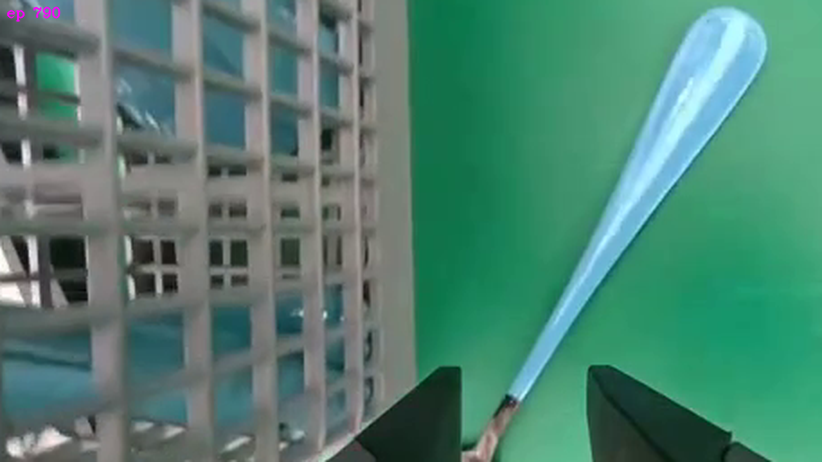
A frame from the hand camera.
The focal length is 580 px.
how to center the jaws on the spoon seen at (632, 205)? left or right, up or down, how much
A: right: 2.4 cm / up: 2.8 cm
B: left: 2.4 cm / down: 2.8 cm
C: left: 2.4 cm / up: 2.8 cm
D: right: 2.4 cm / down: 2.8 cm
A

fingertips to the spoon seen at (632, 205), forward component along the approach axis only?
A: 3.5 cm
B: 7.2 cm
A

